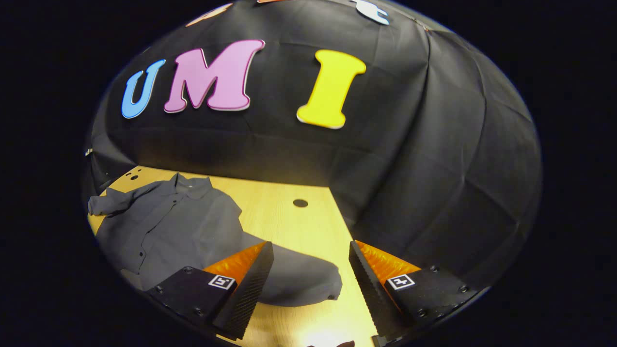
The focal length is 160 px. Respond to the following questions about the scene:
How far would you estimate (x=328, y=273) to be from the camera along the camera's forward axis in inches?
10.23

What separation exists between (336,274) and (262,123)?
0.52 metres

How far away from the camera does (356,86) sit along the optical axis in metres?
0.42

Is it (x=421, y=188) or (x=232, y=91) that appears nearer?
(x=232, y=91)

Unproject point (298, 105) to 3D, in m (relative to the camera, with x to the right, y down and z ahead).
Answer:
(-0.030, -0.240, 0.445)

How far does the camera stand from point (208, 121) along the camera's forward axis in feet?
1.40

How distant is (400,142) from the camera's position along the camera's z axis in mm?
533

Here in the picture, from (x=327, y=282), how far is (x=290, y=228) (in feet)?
0.64

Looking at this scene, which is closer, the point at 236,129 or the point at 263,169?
the point at 236,129

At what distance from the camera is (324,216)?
0.46 meters

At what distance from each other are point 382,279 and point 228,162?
1.987 ft

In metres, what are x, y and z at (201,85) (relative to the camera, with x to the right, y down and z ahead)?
(-0.350, -0.333, 0.336)

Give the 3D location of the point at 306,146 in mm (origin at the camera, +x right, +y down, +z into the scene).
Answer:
(-7, -107, 539)

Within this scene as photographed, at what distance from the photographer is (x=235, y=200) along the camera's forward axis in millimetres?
470

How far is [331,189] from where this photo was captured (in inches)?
26.27

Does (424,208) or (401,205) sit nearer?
(424,208)

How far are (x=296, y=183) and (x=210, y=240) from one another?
424 millimetres

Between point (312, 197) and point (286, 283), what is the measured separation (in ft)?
1.23

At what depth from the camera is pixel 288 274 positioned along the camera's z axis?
0.817 ft

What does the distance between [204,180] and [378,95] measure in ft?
2.42

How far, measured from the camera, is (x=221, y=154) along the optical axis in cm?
51.8
